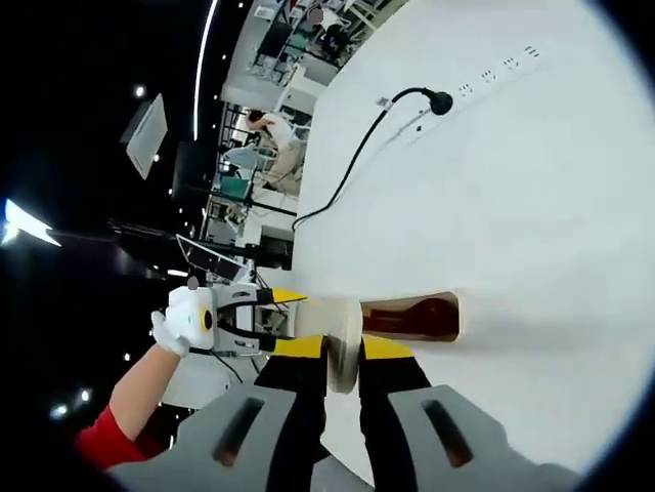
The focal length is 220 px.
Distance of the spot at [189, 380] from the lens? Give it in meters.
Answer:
about 2.341 m
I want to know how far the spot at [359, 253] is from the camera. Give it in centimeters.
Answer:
about 36.9 cm
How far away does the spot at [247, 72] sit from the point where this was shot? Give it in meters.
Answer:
about 3.921 m
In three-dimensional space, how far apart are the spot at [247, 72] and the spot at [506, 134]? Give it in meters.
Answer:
about 6.127 m
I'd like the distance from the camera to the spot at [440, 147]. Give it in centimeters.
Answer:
about 25.0 cm
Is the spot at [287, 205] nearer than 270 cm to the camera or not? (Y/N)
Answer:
Y
